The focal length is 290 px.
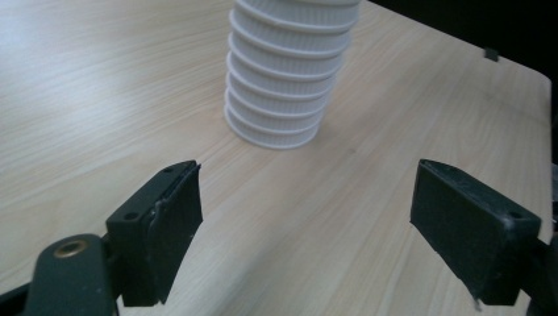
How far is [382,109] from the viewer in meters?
0.282

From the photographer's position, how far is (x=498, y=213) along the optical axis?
0.208 ft

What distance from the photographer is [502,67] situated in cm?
42.5

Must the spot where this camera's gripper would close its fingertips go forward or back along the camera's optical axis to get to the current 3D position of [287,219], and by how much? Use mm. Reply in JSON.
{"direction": "forward", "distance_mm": 64}

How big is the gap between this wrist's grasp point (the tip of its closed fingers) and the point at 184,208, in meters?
0.049

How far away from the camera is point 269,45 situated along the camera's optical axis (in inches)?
6.26

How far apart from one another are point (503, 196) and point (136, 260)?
0.088m

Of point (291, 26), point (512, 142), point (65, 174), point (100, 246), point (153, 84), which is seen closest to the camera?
point (100, 246)

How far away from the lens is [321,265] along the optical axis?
16.1cm

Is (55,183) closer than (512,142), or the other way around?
(55,183)

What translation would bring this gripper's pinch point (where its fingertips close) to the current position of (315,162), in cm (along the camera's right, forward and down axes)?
(1.7, 10.1, -0.4)

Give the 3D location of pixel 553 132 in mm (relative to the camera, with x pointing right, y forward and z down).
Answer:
(307, 317, -29)

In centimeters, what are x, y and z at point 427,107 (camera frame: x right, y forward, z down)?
(15.7, 30.2, -5.4)

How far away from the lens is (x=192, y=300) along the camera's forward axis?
5.39 inches

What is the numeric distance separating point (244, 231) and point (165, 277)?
0.097 meters

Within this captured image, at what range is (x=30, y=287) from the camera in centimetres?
5.0

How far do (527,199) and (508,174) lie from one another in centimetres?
2.7

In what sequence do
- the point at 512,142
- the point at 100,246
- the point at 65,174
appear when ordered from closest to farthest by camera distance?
the point at 100,246, the point at 65,174, the point at 512,142

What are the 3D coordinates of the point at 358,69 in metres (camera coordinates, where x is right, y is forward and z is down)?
(0.093, 0.332, -0.104)

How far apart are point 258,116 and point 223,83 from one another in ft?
0.281

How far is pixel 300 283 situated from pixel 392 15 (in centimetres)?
50.5

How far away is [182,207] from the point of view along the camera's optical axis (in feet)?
0.265

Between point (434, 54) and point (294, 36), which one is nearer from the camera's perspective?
point (294, 36)

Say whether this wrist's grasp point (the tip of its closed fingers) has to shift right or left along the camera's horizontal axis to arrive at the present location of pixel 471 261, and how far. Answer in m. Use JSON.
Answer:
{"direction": "right", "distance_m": 0.038}

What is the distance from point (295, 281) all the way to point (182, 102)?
0.165m

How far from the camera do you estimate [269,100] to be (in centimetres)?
18.6

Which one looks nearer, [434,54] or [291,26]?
[291,26]
